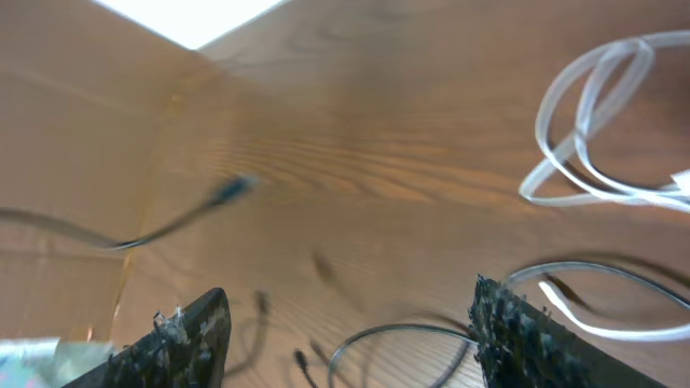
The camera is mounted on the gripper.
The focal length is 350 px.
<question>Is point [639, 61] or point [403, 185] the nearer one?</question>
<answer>Point [639, 61].</answer>
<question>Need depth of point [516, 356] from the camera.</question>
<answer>About 2.5 inches.</answer>
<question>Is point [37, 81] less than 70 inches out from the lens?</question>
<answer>Yes.</answer>
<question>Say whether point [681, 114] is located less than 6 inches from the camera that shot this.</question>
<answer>No.</answer>
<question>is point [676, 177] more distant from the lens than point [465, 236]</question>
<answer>No.</answer>
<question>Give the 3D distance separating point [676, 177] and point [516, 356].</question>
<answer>About 9.2 inches.</answer>
